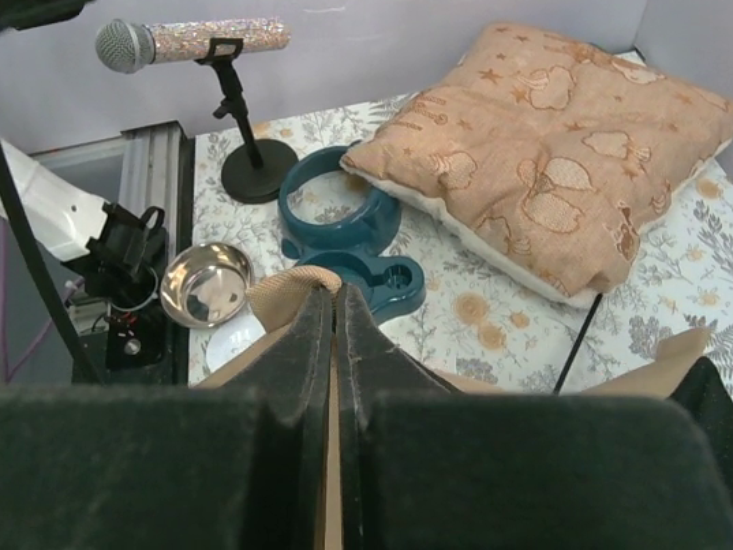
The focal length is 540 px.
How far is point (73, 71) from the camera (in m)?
0.760
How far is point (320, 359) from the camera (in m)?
0.092
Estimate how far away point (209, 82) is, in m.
0.813
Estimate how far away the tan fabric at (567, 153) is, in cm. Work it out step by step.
Real span ≈ 29.9 cm
Endpoints: (448, 76), (661, 214)
Span in pixels = sqrt((661 - 448)^2 + (214 - 76)^2) = 254 px
Distance = focal length * real span / span in pixels = 540 * 29.9 / 254 = 63.6 cm
